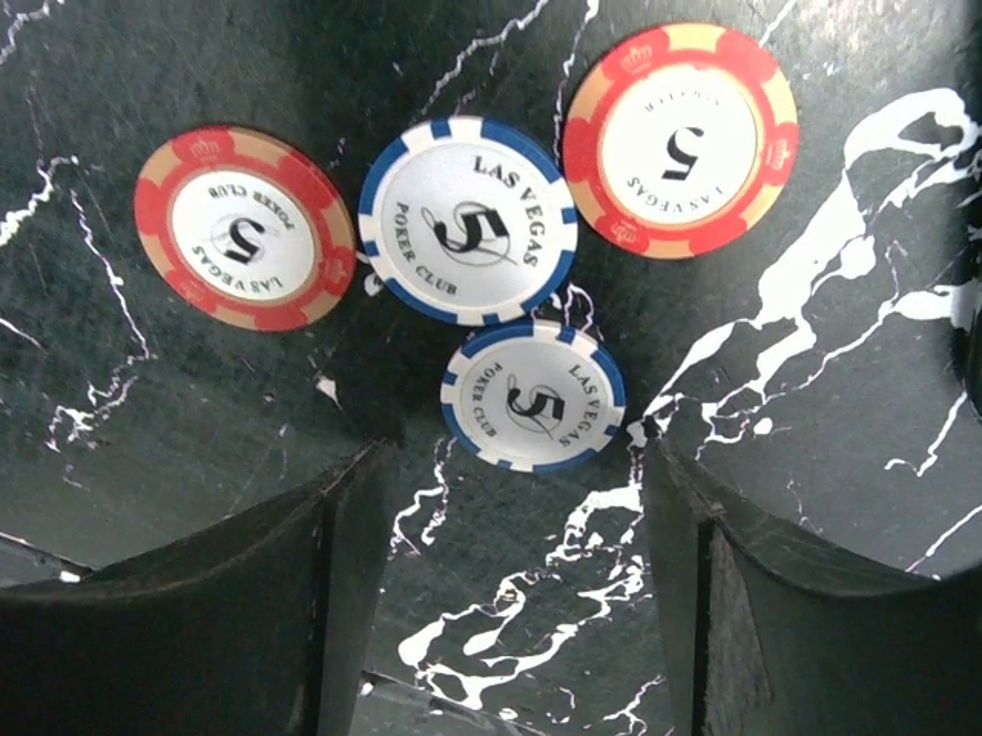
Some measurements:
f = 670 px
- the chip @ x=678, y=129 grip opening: 4 cm
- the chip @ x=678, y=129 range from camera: 11 cm
